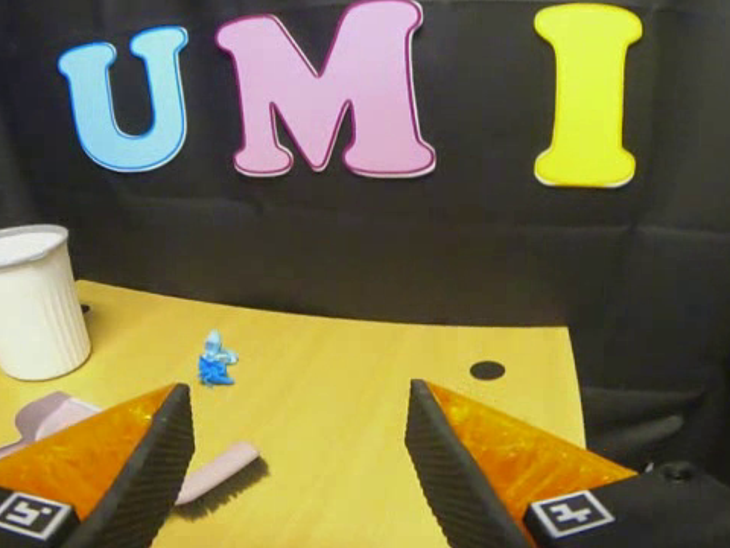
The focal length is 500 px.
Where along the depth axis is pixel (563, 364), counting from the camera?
I'd say 759 millimetres.

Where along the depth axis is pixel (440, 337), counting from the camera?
I'd say 888 millimetres.

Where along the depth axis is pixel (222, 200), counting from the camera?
I'd say 893 millimetres.

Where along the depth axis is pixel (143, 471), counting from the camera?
I'd say 101 millimetres.

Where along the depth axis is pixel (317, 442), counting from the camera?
I'd say 626 millimetres.

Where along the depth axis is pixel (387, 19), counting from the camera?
I'd say 641 millimetres.

